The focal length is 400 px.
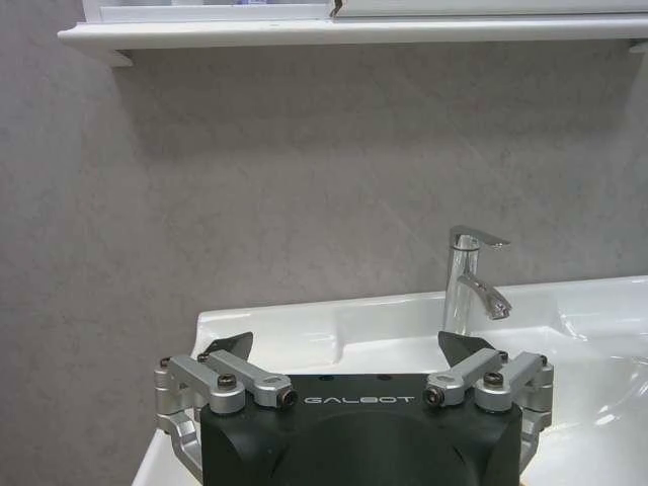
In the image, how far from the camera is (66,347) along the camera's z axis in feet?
2.03

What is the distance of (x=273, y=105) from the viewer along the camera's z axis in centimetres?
56.1

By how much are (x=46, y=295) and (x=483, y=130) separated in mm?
713

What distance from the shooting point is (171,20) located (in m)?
0.44

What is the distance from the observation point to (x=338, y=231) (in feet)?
2.02

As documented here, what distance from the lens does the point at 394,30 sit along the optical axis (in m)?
0.45

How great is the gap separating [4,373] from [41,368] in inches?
2.15

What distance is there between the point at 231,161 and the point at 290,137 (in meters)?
0.09

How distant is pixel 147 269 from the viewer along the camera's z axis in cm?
60.2

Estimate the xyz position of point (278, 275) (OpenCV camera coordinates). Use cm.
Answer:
(-7.4, 4.2, 62.5)

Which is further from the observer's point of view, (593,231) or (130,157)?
(593,231)

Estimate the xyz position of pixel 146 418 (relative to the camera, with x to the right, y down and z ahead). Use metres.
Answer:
(-0.303, 0.286, 0.662)

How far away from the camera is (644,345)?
1.922 ft

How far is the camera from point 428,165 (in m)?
0.61

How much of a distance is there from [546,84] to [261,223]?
1.576ft

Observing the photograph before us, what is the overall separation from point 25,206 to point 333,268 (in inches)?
18.09

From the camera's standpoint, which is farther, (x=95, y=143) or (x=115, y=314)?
(x=115, y=314)

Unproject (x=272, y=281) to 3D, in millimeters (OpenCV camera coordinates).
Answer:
(-83, 52, 626)

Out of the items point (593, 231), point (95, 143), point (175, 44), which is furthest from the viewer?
point (593, 231)

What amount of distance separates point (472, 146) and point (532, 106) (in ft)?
0.36

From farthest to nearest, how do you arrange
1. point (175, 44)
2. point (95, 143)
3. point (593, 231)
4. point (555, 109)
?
point (593, 231) → point (555, 109) → point (95, 143) → point (175, 44)

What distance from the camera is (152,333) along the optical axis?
0.63 m
